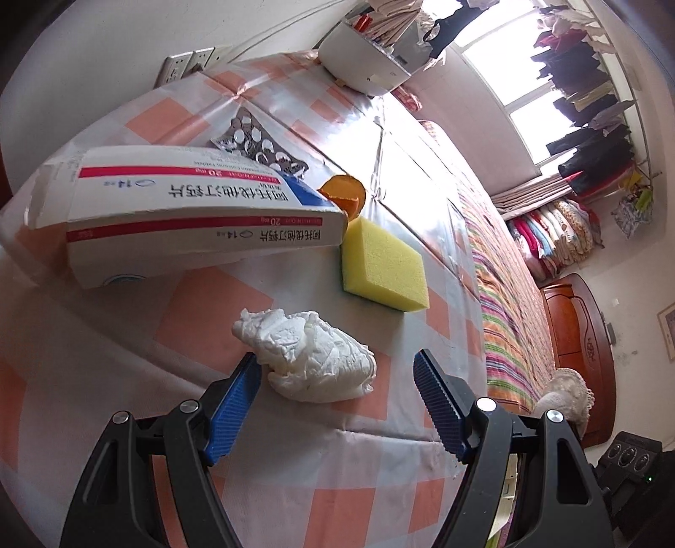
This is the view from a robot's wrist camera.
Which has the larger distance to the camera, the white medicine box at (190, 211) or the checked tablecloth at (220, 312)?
The checked tablecloth.
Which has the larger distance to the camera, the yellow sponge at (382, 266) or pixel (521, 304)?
Pixel (521, 304).
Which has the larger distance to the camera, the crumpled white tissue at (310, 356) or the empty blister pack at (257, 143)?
The empty blister pack.
